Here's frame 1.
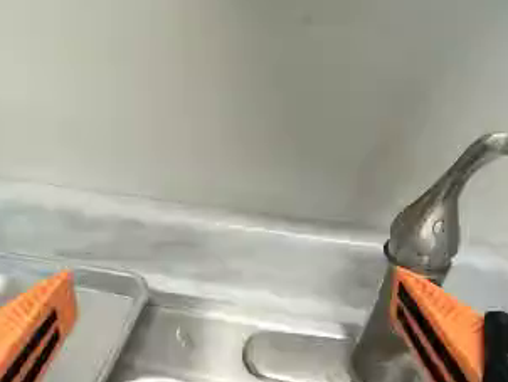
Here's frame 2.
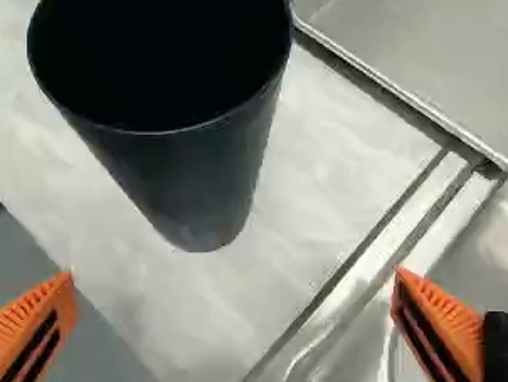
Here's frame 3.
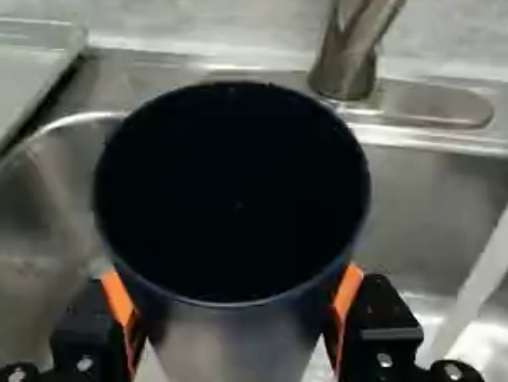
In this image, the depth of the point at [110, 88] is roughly 37 cm.
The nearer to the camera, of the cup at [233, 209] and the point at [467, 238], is the cup at [233, 209].
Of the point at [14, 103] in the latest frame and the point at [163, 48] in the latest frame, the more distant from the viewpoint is the point at [163, 48] in the latest frame.
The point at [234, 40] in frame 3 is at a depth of 42 cm.
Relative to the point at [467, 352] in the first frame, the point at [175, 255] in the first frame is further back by 33 cm.
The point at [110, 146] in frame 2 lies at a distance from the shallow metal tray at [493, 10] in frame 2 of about 38 cm.
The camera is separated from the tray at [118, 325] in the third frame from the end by 42 cm.
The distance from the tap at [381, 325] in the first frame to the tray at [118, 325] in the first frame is 27 cm.
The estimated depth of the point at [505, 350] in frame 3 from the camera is 41 cm.
